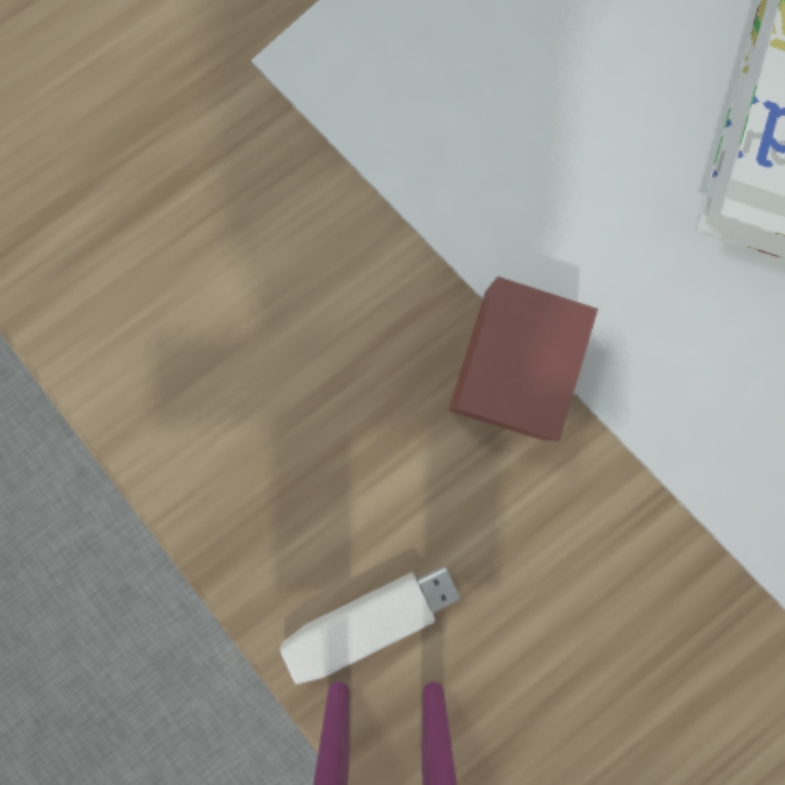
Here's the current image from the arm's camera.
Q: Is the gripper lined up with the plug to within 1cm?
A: Nope
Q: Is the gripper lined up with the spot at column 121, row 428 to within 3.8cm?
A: Nope
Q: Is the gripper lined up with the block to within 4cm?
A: Nope
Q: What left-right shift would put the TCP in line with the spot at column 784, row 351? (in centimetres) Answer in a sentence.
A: The left/right gap between the gripper fingers and the spot at column 784, row 351 measures 9.4cm right.
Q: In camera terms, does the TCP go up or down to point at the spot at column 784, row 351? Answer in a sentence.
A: Aiming the end effector at the spot at column 784, row 351 requires, in the camera image, a move up.
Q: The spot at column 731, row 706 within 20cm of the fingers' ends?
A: Yep
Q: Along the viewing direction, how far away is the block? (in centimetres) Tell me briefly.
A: The photo places the block at a depth of 13.3cm.
